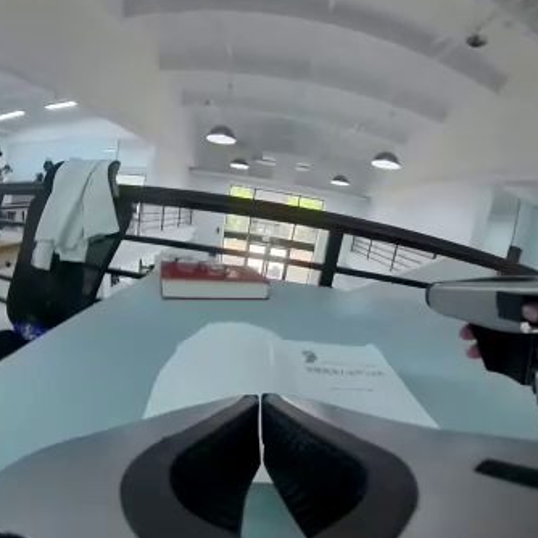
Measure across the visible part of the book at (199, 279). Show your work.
Real span ≈ 26.7 cm
Endpoints: (161, 279), (266, 279)
Span in pixels = 266 - 161 = 105 px
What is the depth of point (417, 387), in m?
0.322
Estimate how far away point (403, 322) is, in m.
0.598
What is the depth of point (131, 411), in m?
0.219
